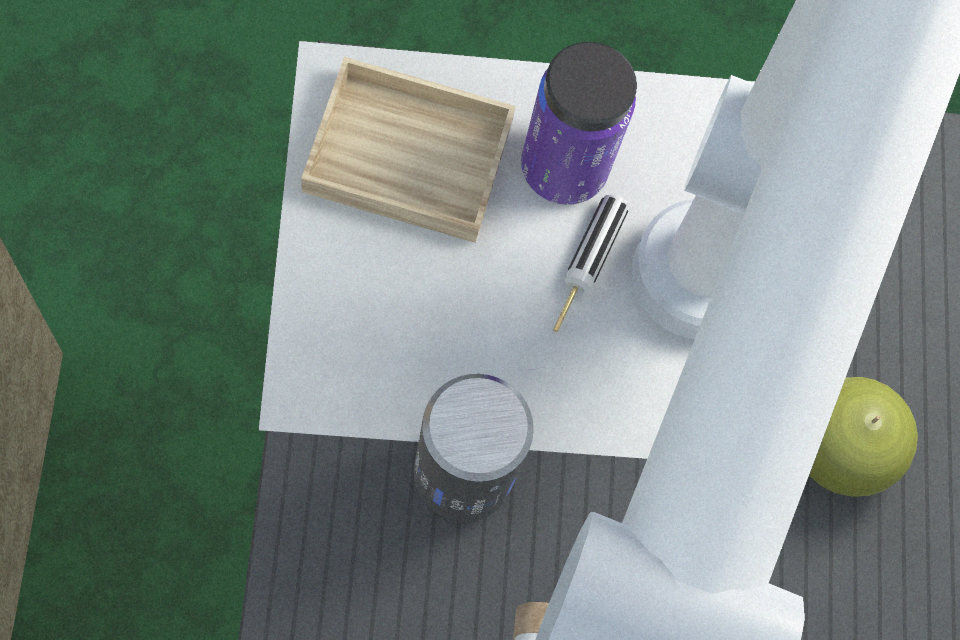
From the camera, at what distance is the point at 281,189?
203.0 centimetres

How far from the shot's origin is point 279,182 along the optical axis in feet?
6.669

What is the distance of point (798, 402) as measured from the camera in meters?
0.530

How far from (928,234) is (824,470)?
8.71 inches

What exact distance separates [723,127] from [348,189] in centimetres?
29.8

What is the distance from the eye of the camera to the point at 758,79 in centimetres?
83.9

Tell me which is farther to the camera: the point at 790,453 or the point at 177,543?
the point at 177,543

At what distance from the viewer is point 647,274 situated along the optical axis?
3.432 feet

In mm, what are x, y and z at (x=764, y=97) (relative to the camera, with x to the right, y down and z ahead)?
(153, -120, 831)

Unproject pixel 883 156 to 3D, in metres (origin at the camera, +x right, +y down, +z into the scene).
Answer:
(0.142, -0.058, 0.545)

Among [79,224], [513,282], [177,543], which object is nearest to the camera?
[513,282]

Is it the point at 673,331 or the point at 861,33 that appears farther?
the point at 673,331

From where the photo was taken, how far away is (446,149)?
1.099 metres

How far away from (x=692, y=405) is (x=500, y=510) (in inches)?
19.50

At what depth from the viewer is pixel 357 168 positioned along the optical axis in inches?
42.84

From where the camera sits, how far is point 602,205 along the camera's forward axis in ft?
3.546

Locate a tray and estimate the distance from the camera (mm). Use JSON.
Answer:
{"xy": [408, 149], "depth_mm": 1096}

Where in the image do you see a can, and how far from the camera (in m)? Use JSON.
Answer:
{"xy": [471, 446], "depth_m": 0.905}

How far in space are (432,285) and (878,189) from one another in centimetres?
55.1
